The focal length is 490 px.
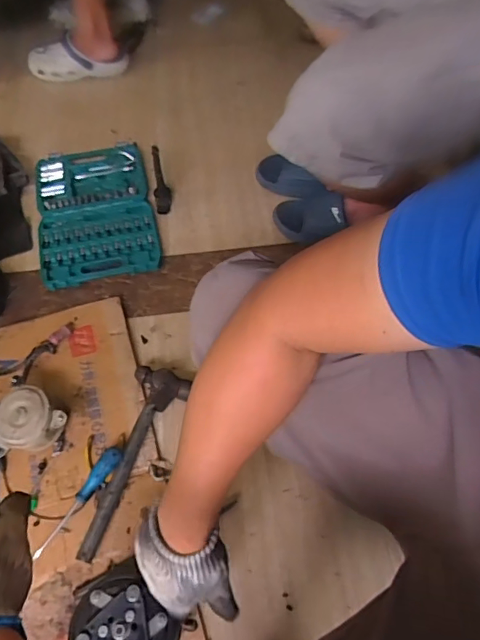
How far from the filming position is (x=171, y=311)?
1029 mm

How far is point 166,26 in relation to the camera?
1702mm

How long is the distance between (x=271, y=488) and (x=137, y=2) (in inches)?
64.14

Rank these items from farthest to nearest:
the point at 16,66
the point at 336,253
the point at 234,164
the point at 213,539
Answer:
the point at 16,66
the point at 234,164
the point at 213,539
the point at 336,253

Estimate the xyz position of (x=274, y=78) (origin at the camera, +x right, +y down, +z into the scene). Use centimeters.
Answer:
(11.1, -77.4, 157.5)

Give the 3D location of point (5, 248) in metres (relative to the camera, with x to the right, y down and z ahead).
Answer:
(-0.526, -0.161, 1.106)

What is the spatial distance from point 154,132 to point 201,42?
578mm

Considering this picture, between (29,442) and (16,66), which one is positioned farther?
(16,66)

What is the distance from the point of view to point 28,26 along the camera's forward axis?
5.018ft

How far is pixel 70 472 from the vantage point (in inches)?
32.94

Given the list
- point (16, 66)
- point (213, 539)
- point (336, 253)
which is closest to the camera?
point (336, 253)

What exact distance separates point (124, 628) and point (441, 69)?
0.706 meters

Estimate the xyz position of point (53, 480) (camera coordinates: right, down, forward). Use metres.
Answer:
(-0.315, 0.271, 0.832)

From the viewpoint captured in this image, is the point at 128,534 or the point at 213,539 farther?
the point at 128,534

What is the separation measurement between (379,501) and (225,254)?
2.449 feet

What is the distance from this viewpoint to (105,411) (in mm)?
897

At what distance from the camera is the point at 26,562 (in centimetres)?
32.4

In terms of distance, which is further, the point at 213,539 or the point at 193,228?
the point at 193,228

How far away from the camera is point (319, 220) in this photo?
1145 millimetres

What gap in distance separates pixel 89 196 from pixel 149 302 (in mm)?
323

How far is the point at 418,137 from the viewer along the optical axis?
657mm

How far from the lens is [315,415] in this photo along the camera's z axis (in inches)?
19.96

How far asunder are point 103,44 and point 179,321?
953 millimetres
